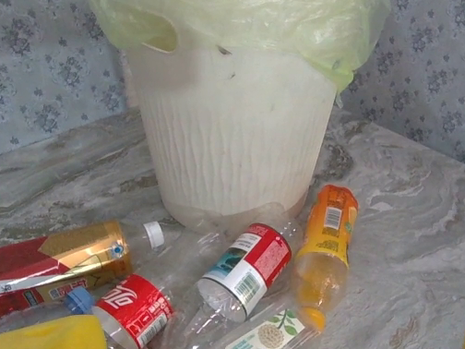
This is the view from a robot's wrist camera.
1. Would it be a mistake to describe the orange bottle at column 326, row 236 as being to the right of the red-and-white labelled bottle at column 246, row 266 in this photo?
no
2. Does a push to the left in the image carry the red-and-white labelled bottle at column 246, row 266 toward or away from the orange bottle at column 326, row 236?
away from
